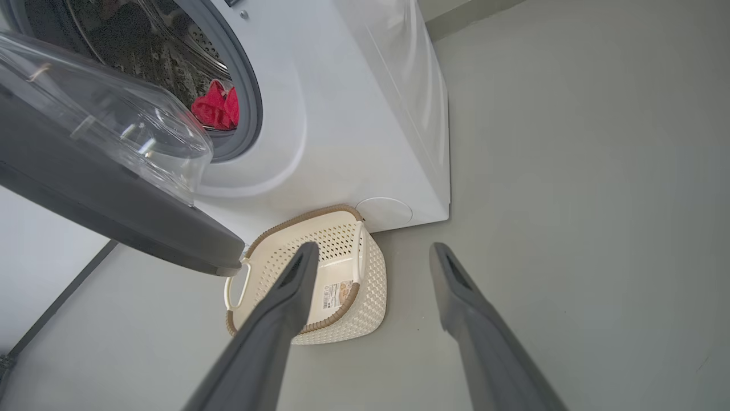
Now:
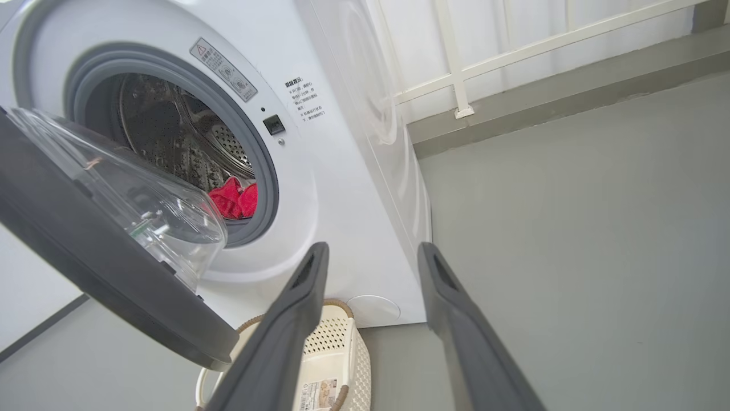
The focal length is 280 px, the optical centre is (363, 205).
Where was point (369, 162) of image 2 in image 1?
[357, 31]
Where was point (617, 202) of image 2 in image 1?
[676, 71]
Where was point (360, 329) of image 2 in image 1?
[372, 233]
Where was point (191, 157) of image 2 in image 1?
[174, 69]
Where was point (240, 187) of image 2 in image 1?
[224, 91]
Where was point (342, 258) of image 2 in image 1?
[343, 160]
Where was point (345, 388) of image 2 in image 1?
[355, 286]
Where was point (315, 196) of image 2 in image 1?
[299, 87]
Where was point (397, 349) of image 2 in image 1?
[411, 248]
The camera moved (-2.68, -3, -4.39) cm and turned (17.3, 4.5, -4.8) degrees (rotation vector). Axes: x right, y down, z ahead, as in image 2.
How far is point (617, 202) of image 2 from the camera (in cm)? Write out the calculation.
In image 1: (676, 71)
Lens distortion: too large to triangulate
Depth by eye ≈ 56.8 cm
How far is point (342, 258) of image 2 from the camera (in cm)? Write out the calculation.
In image 1: (343, 160)
Lens distortion: small
Without the rotation = (343, 160) rotated by (-17.3, -4.5, 4.8) degrees = (321, 243)
Parallax in x = 321 - 342 = -21 px
Pixels from centre = 321 - 363 = -42 px
Depth = (focal length × move right - pixels from centre × move ahead) / parallax = (280 × (-2.68) - (-42) × (-4.39)) / (-21) = (-750.4 - 184.38) / (-21) = -934.78 / (-21) = 44.5 cm
